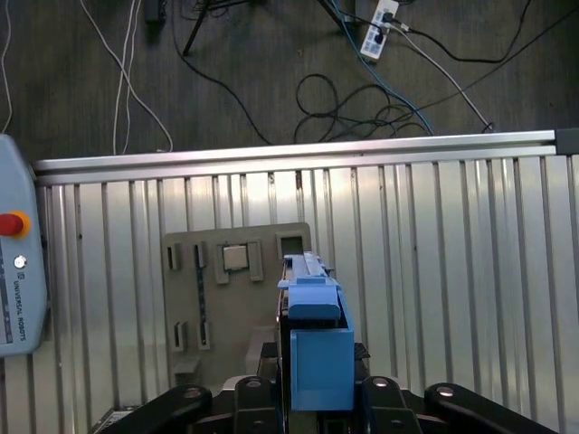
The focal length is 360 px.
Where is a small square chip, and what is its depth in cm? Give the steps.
Position in the image: (236, 258)
Edge pixels: (223, 259), (247, 256)
Size in the image = sqrt((247 - 223)^2 + (259 - 256)^2) = 24 px
Physical size ≈ 3.2 cm
Distance = focal length * physical size / size in the image = 360 * 3.2 / 24 = 48.0 cm
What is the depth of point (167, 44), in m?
1.36
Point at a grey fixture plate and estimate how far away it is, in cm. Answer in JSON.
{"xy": [181, 272], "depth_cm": 50.3}
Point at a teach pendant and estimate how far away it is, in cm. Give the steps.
Position in the image: (18, 272)
Edge pixels: (23, 161), (23, 353)
Size in the image = 353 - 161 = 192 px
Physical size ≈ 25.7 cm
Distance = focal length * physical size / size in the image = 360 * 25.7 / 192 = 48.2 cm
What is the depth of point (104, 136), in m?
1.36
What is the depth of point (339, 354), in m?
0.12
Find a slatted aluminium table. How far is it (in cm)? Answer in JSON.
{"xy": [434, 254], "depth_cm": 52.1}
